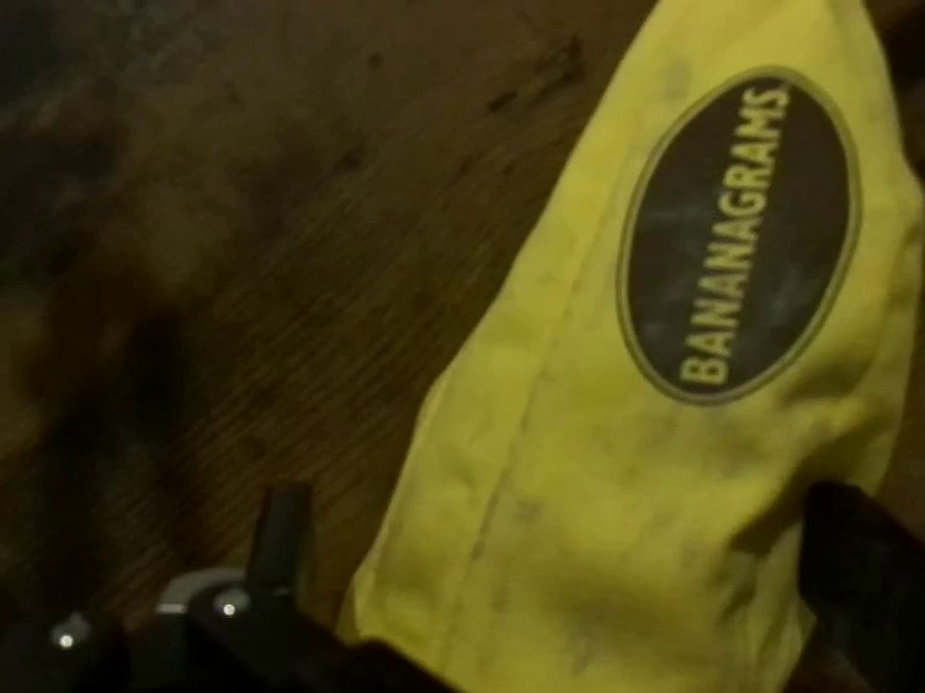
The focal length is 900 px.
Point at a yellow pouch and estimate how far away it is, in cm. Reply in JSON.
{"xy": [674, 379], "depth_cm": 13.6}
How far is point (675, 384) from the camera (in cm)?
13.6
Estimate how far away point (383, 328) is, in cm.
18.7
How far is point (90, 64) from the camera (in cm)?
17.9
